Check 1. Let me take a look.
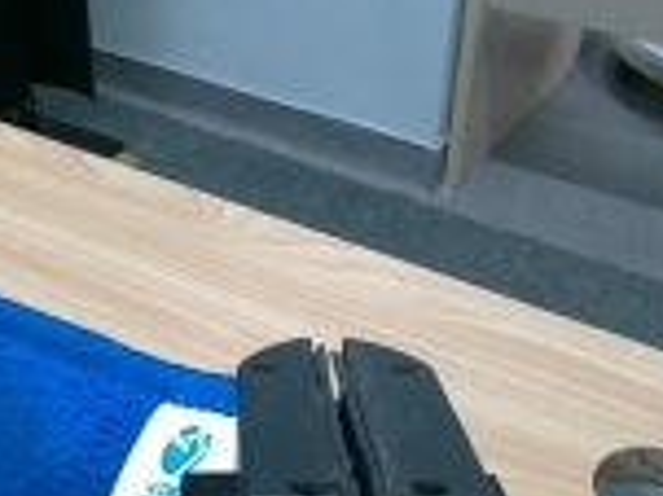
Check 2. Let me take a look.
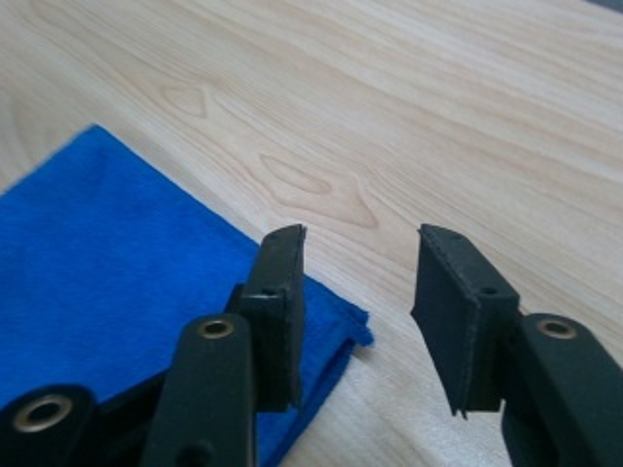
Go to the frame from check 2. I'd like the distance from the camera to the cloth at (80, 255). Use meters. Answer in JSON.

{"answer_m": 0.168}

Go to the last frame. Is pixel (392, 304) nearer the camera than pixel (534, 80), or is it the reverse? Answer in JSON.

{"answer": "pixel (392, 304)"}

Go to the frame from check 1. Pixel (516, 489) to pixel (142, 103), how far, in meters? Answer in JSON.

{"answer_m": 1.653}

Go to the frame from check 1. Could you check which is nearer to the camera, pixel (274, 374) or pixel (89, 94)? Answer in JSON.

{"answer": "pixel (274, 374)"}

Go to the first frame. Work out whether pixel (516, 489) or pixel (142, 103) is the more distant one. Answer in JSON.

{"answer": "pixel (142, 103)"}

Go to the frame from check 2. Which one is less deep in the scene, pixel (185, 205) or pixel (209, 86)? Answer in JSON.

{"answer": "pixel (185, 205)"}

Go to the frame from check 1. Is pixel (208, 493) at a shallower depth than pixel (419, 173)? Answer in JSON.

{"answer": true}

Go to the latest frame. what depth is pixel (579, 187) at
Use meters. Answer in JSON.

{"answer_m": 0.171}

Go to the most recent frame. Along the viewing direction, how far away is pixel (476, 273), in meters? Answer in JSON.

{"answer_m": 0.078}

